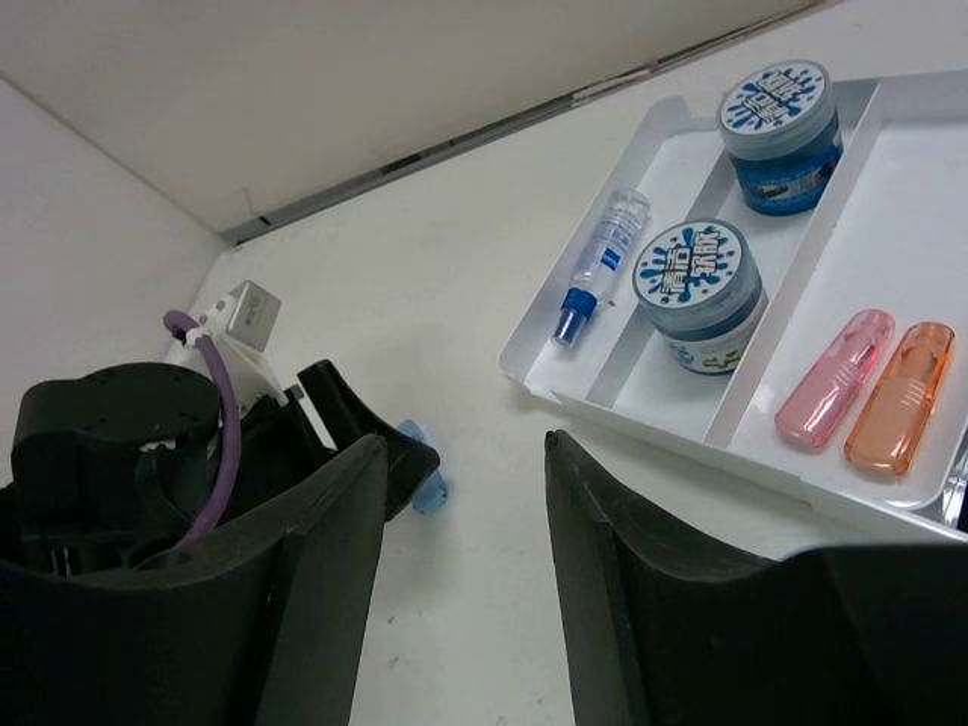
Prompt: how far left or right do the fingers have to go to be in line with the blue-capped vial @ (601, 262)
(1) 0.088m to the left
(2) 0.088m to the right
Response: (2)

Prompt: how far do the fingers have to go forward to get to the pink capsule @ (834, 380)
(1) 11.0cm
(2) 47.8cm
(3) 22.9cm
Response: (1)

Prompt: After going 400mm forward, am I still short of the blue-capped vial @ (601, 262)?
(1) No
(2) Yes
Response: (1)

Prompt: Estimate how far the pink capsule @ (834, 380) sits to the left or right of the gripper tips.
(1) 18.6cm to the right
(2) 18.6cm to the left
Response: (1)

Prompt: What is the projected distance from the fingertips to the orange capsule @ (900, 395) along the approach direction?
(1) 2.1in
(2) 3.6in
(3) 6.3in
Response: (2)

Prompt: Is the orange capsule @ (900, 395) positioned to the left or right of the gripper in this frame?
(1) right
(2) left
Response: (1)

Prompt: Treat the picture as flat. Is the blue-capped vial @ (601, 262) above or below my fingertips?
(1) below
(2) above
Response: (2)

